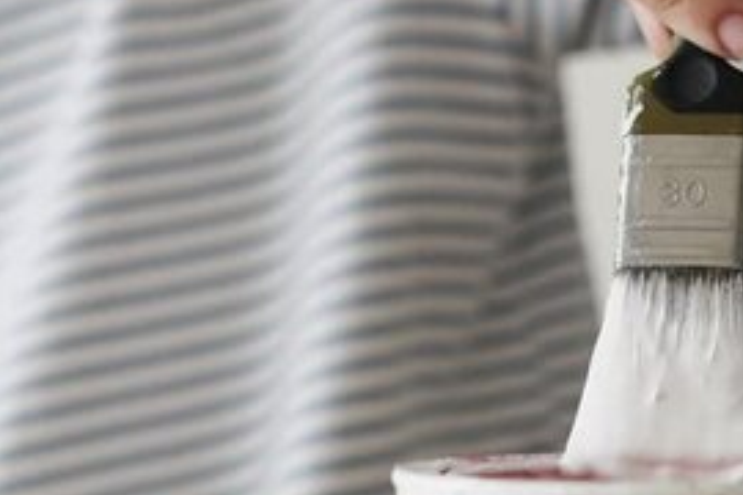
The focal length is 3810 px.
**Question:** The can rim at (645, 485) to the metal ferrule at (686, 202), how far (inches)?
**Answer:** 2.5 inches.

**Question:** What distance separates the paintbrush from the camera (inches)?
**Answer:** 32.5 inches.

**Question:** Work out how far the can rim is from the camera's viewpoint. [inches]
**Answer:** 31.7 inches.

